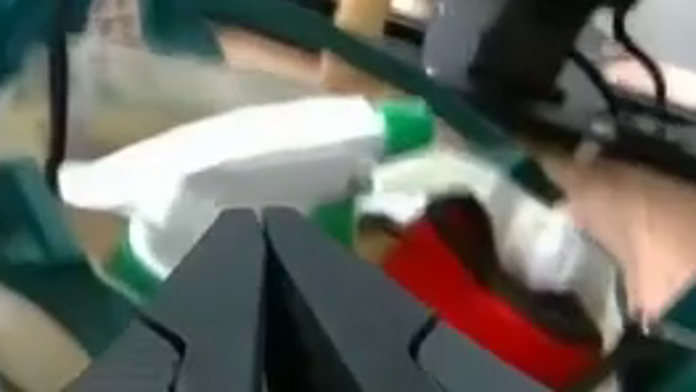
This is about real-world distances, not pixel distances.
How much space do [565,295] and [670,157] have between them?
397 millimetres

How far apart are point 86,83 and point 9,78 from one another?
0.026 meters

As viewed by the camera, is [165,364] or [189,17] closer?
[165,364]

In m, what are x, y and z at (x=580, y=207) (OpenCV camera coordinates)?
(0.133, 0.005, 0.545)

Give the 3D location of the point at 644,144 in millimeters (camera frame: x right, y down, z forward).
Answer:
(186, -35, 598)

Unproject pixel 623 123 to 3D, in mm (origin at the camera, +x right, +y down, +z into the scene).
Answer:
(173, -49, 596)

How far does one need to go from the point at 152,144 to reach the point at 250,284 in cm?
13.8

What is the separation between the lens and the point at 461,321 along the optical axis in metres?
0.228

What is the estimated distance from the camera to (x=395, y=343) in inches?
2.89

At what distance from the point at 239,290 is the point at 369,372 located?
18 millimetres

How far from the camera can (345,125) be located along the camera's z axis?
22.0 cm

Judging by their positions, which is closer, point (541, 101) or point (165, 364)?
point (165, 364)

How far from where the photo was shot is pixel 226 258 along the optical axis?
8.8 centimetres

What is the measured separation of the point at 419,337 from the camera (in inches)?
2.92

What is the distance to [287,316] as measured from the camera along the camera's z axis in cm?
8.8

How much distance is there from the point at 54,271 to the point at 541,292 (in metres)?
0.124

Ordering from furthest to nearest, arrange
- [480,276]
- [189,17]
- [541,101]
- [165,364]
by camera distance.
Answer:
[541,101] > [189,17] > [480,276] > [165,364]

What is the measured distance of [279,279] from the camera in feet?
0.289

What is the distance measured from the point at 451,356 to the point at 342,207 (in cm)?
16.3

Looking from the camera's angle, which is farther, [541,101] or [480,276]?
[541,101]

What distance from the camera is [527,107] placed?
0.583 metres

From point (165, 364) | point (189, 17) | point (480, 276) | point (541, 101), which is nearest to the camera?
point (165, 364)

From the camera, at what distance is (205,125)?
0.217 m
